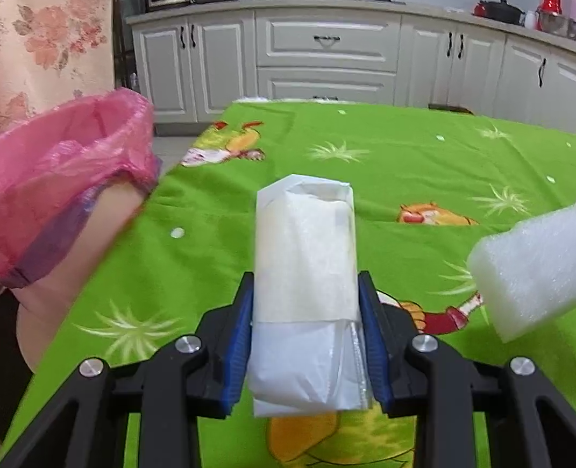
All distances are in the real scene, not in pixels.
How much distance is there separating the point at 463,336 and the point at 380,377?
131mm

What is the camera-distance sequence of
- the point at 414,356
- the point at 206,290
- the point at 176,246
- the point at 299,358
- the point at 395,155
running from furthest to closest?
the point at 395,155 → the point at 176,246 → the point at 206,290 → the point at 299,358 → the point at 414,356

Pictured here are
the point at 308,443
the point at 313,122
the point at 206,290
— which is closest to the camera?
the point at 308,443

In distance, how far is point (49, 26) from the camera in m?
0.36

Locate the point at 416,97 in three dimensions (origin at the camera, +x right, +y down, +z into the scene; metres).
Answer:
(0.671, -0.708, 1.545)

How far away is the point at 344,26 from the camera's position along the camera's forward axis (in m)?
1.39

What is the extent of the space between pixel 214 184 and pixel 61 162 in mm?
146

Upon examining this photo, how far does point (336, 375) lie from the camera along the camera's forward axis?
0.299 feet

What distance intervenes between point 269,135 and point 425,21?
144.4cm

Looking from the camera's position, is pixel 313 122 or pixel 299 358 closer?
pixel 299 358

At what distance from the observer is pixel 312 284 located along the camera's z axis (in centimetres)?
10.7

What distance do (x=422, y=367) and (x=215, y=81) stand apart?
1.87 metres

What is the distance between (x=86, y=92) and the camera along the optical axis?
0.51 m

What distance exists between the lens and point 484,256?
0.468 ft

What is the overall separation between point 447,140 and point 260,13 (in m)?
1.46

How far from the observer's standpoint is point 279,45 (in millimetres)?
1494

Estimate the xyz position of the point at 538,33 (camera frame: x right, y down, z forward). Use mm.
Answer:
(1061, -825, 906)

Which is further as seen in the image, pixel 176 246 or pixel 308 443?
pixel 176 246

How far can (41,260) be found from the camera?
0.21 meters

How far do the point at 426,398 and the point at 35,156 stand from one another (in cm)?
47.6

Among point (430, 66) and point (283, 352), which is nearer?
point (283, 352)

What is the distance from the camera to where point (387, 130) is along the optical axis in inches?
16.01

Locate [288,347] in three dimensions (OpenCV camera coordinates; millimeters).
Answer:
(0, 34, 96)
